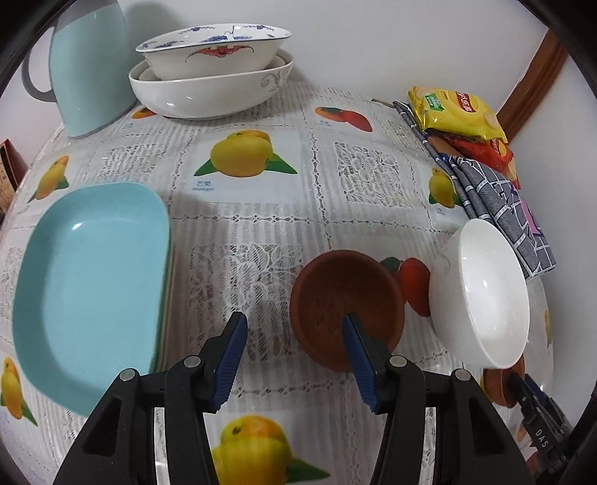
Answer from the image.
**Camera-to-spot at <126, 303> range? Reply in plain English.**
I'd estimate 11.1 cm.

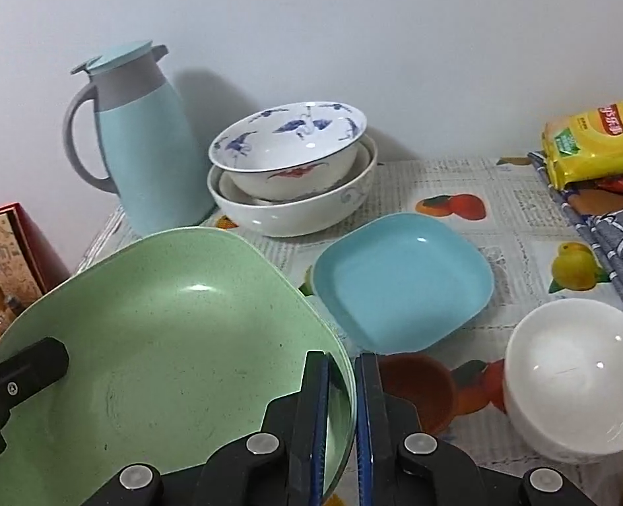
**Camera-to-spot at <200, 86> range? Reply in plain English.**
I'd estimate 51.0 cm.

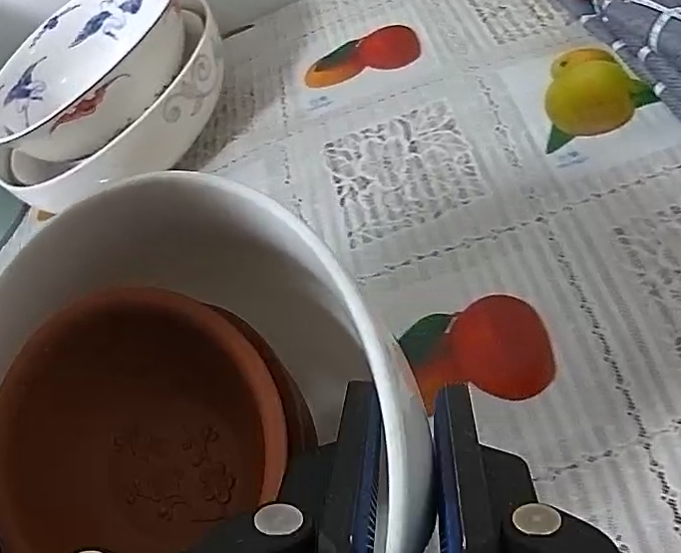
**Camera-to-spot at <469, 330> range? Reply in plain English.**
I'd estimate 27.0 cm.

